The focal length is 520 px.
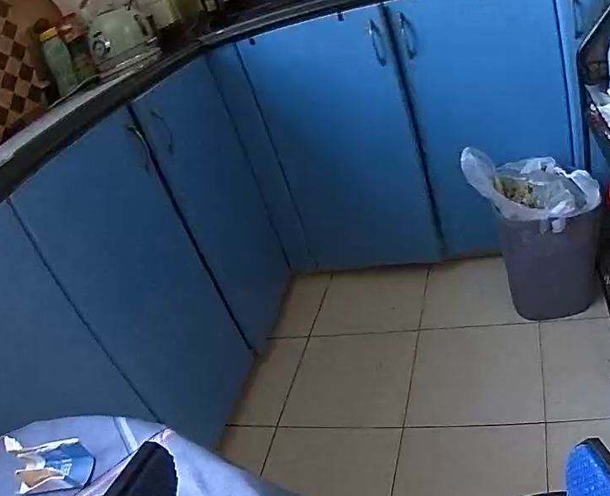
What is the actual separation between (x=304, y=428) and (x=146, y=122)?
742mm

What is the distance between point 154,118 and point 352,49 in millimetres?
468

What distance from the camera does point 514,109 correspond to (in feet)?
3.65

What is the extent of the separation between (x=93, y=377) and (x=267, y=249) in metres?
0.72

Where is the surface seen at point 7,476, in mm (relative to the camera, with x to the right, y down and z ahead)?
(-284, 198, 392)

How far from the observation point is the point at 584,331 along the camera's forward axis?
3.479 ft

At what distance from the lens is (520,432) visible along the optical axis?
0.91 meters

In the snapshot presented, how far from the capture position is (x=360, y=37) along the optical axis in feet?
3.67

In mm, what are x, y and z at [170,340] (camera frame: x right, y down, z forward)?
(-276, 181, 1024)

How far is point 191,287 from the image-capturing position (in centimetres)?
111.4

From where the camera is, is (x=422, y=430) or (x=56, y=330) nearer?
(x=56, y=330)

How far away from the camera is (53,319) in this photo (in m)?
0.75

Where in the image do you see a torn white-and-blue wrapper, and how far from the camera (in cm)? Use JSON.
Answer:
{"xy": [48, 461], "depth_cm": 36.2}

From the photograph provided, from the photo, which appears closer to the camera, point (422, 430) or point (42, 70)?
point (422, 430)

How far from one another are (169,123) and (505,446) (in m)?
0.96

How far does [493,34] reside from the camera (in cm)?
103.4

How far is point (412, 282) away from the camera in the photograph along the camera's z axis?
142.5 cm

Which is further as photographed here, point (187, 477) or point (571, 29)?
point (571, 29)
